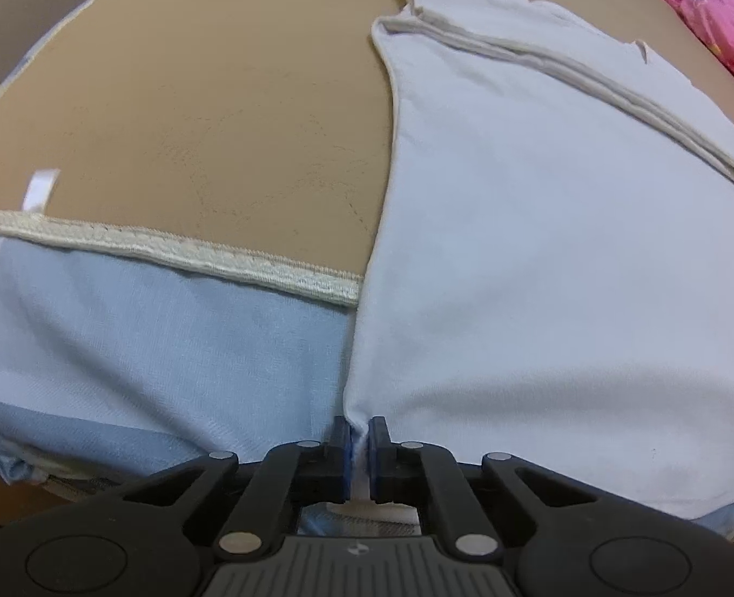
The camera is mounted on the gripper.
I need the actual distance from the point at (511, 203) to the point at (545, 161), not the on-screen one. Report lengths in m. Roughly 0.061 meters in a straight line.
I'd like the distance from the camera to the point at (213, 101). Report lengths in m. The camera is 0.236 meters from the point at (213, 101).
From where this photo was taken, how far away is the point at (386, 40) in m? It's about 0.281 meters away.
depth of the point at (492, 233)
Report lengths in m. Estimated at 0.201 meters.
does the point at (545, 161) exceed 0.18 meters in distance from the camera Yes
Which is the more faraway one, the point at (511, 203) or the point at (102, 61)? Probably the point at (102, 61).
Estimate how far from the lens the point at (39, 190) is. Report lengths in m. That's 0.193 meters.
